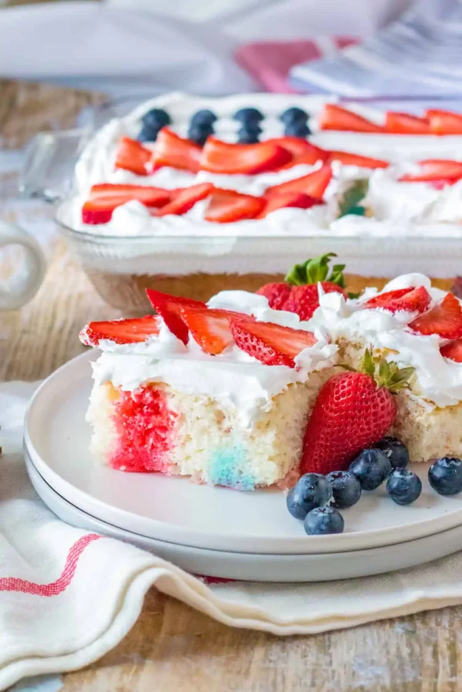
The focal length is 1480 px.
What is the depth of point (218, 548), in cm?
45.5
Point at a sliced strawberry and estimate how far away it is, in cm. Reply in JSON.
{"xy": [242, 157], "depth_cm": 72.6}
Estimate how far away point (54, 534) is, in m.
0.474
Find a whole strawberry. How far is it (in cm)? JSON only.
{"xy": [351, 413], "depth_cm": 49.2}
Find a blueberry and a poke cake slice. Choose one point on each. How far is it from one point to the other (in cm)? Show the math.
Blueberry: pixel (308, 495), depth: about 46.8 cm
Poke cake slice: pixel (205, 389), depth: about 49.2 cm
Gap in the image plane: about 4.6 cm
Depth gap = 49.2 - 46.8 = 2.4 cm
Distance = sqrt(gap in the image plane^2 + depth gap^2) = sqrt(4.6^2 + 2.4^2) = 5.2 cm
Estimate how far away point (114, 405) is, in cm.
51.1
